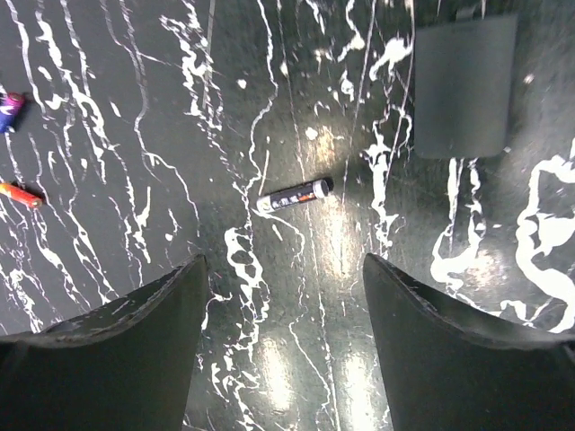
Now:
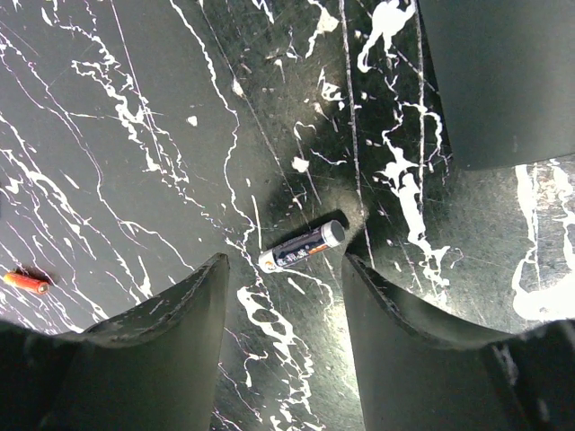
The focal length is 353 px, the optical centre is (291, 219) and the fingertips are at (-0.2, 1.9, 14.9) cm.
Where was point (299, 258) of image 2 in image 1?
[290, 203]
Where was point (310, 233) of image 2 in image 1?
[304, 185]
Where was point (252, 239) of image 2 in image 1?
[255, 186]
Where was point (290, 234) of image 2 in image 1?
[287, 186]
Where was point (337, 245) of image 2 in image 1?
[322, 198]
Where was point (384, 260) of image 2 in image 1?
[350, 219]
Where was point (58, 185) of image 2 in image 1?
[101, 110]
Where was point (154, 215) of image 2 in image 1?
[179, 152]
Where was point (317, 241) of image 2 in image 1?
[308, 192]
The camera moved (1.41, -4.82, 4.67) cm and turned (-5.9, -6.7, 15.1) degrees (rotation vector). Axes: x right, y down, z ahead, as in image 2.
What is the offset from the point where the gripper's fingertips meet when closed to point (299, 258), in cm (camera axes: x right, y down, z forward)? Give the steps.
In image 1: (290, 203)
Lens distortion: small
Without the rotation = (290, 203) rotated by (5.9, 6.7, -15.1) degrees = (322, 162)
Parallax in y = 162 - 258 = -96 px
Pixels from centre = 162 - 219 = -57 px
Depth = (focal length * move down - pixels from centre * move ahead) / parallax = (353 * (-4.82) - (-57) * 4.67) / (-96) = (-1701.46 - (-266.19)) / (-96) = -1435.27 / (-96) = 15.0 cm
Right of the camera = (x - centre x) * depth / focal length = (299 - 291) * 15.0 / 353 = 0.3 cm
Down from the camera = (y - centre y) * depth / focal length = (258 - 219) * 15.0 / 353 = 1.7 cm
From the fingertips = (right, down, depth) - fingertips = (0.3, 1.7, 15.0) - (-0.2, 1.9, 14.9) = (0.5, -0.2, 0.1) cm
Between the fingers? yes
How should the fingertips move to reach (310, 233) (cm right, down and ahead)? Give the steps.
In image 1: (304, 185)
Lens distortion: small
Without the rotation = (304, 185) rotated by (5.9, 6.7, -15.1) degrees = (331, 140)
Parallax in y = 140 - 233 = -93 px
Pixels from centre = 140 - 219 = -79 px
Depth = (focal length * move down - pixels from centre * move ahead) / parallax = (353 * (-4.82) - (-79) * 4.67) / (-93) = (-1701.46 - (-368.93)) / (-93) = -1332.53 / (-93) = 14.3 cm
Right of the camera = (x - centre x) * depth / focal length = (310 - 291) * 14.3 / 353 = 0.8 cm
Down from the camera = (y - centre y) * depth / focal length = (233 - 219) * 14.3 / 353 = 0.6 cm
From the fingertips = (right, down, depth) - fingertips = (0.8, 0.6, 14.3) - (-0.2, 1.9, 14.9) = (1.0, -1.3, -0.6) cm
Between the fingers? maybe
